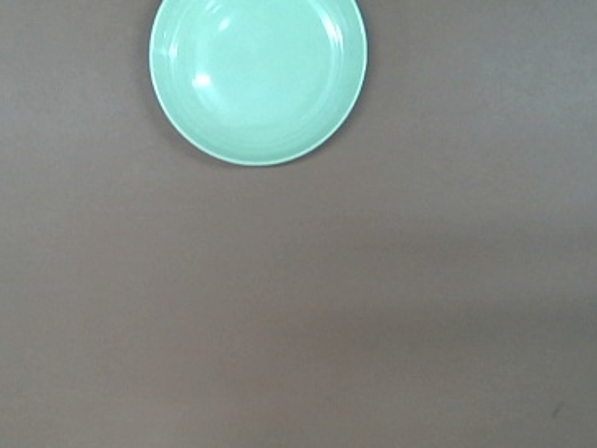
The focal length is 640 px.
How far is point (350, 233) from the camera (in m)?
0.633
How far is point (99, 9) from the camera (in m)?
0.605
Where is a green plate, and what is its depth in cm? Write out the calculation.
Position in the image: (259, 54)
Edges: (150, 54), (366, 54)
Size in pixels = 366 − 150 = 216 px
Actual size ≈ 20.1 cm
Depth = focal length × actual size / size in pixels = 640 × 20.1 / 216 = 59.6 cm
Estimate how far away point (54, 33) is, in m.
0.610
